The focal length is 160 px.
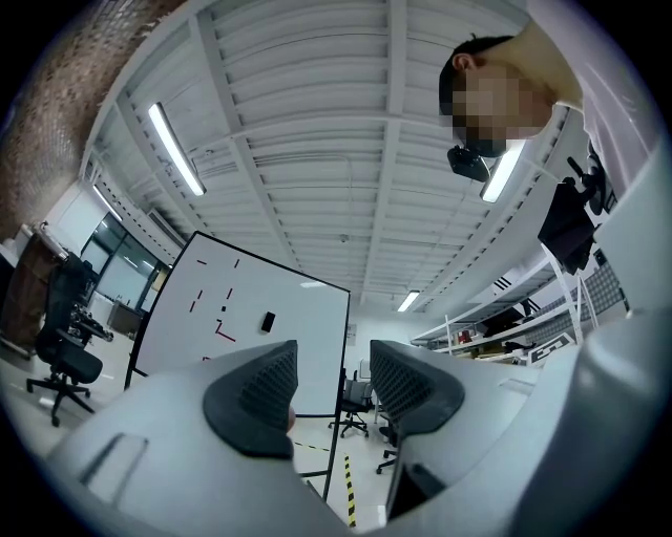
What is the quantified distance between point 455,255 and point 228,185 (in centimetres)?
392.8

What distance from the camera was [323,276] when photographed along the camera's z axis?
3.857 m

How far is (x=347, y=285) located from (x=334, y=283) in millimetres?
340

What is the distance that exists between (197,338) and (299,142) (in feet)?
6.141

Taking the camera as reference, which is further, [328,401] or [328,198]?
[328,198]

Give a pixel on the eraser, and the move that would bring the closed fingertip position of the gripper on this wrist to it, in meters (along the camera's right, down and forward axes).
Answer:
(267, 323), offset (-0.405, 0.283, 0.737)

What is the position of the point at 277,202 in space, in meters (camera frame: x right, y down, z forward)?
(-0.835, -0.906, 2.119)

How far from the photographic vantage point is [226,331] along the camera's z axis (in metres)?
0.729

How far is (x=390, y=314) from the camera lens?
14.899 ft

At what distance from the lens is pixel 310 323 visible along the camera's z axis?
0.997 metres

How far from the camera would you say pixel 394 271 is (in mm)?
3259

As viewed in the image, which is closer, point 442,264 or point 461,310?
point 442,264

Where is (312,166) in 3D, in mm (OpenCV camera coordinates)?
(-266, -1134, 1620)

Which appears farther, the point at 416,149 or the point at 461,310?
the point at 461,310

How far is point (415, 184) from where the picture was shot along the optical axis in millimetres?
1610

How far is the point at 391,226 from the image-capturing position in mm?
2228

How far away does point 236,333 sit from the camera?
0.755 m

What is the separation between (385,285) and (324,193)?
2809 mm
